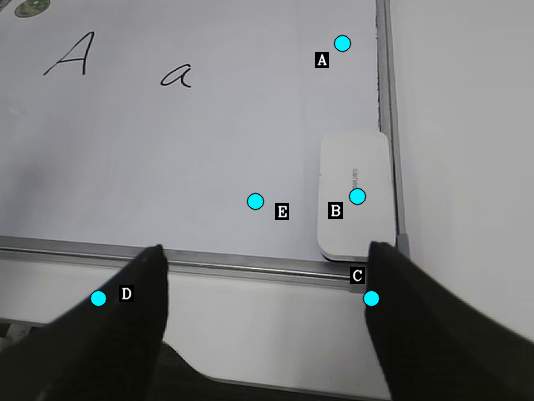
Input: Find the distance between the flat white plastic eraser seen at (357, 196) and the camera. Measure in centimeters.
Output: About 34.7 cm
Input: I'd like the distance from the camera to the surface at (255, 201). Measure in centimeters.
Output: About 39.6 cm
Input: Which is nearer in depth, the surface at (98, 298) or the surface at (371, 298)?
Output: The surface at (98, 298)
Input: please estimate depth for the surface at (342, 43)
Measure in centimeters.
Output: About 51.8 cm
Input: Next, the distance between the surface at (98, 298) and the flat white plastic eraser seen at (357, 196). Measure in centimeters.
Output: About 28.2 cm
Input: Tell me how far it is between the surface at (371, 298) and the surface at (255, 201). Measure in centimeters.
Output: About 28.6 cm
